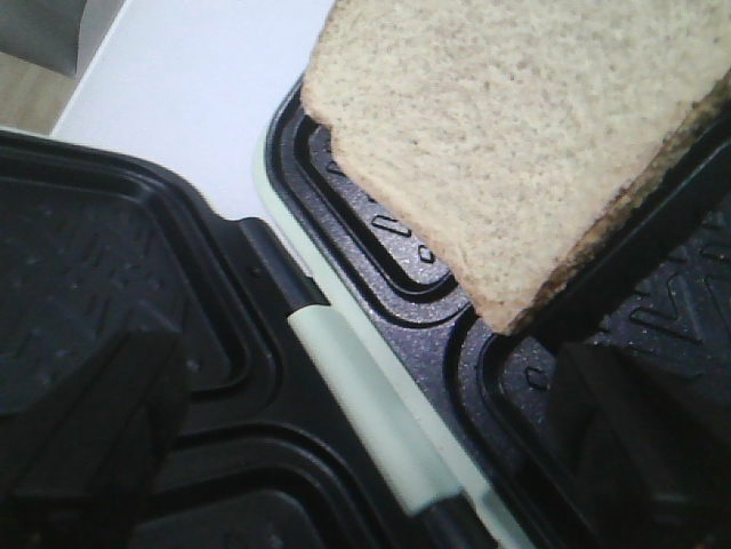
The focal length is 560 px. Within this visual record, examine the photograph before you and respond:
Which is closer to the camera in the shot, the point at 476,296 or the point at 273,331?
the point at 476,296

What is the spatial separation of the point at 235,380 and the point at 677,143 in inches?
5.16

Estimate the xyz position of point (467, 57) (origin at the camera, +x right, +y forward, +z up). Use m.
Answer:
(0.031, 0.174, 0.059)

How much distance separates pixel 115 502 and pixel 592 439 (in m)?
0.069

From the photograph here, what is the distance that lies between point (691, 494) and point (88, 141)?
0.486m

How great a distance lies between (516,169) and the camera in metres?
0.157

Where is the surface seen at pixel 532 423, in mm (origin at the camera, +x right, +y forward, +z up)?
(46, 157, -49)

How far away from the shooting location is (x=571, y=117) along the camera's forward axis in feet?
0.491

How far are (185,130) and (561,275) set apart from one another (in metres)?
0.304

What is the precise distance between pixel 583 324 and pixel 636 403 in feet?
0.240

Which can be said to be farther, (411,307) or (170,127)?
(170,127)

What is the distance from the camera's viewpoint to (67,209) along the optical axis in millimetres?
183

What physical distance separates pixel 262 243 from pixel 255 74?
170mm

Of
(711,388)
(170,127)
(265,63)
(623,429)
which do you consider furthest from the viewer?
(170,127)

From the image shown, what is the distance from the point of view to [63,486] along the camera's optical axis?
0.219 ft

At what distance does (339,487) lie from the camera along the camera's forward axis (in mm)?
151

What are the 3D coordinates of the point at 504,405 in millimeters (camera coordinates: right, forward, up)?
(40, 162, -45)

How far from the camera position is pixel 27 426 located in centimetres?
7.7

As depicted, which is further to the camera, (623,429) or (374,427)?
(374,427)

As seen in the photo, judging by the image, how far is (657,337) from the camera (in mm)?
145

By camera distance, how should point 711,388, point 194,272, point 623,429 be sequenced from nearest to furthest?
point 623,429, point 711,388, point 194,272

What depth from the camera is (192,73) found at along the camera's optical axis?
1.281 feet

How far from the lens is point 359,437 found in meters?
0.165
